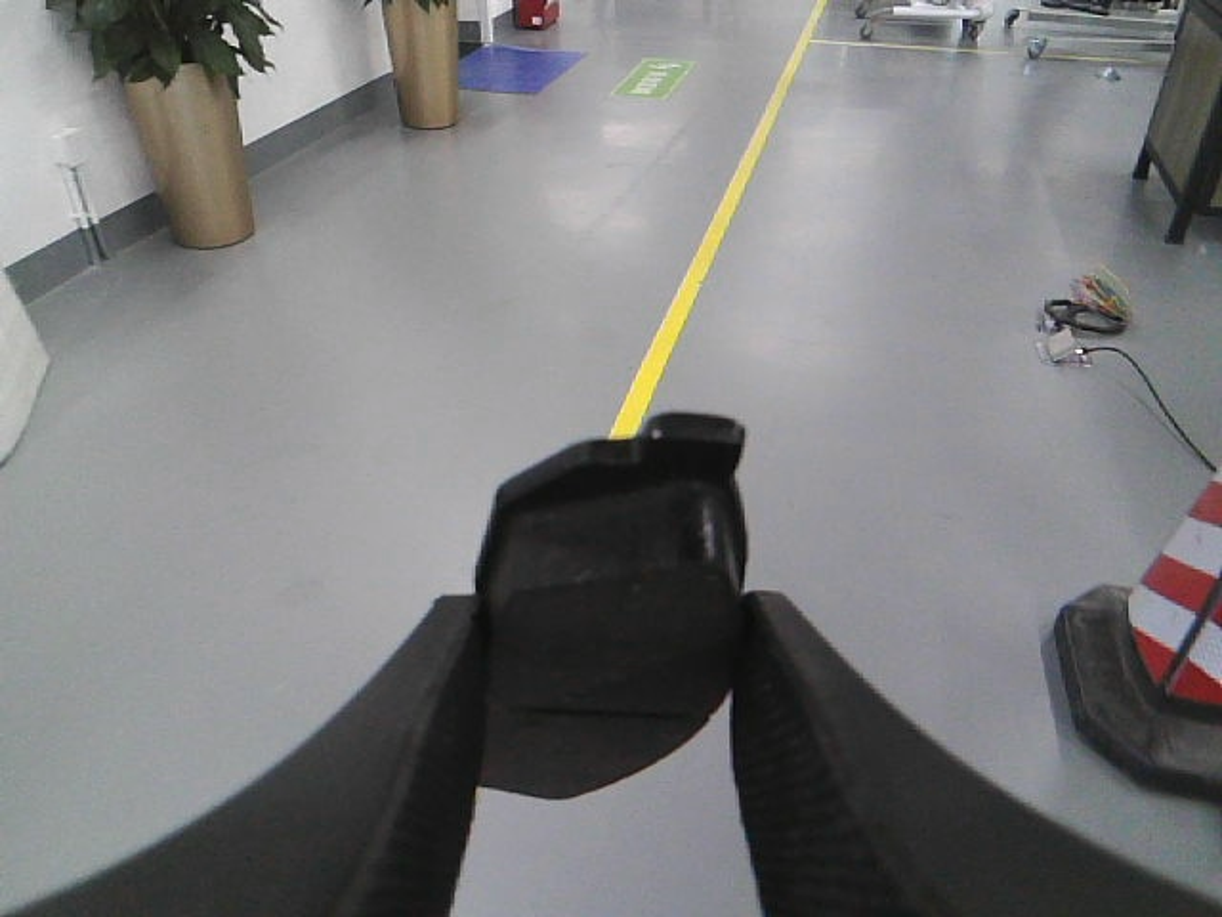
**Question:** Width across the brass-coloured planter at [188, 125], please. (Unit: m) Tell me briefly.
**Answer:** 0.26 m or so.

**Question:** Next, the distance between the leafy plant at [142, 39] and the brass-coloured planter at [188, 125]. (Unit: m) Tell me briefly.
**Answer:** Around 0.26 m, point to point.

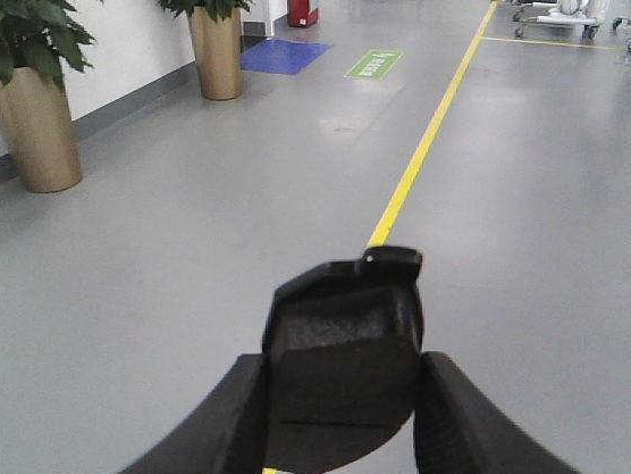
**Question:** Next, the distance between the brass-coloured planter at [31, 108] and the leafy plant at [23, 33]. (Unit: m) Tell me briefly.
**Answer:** Around 0.28 m, point to point.

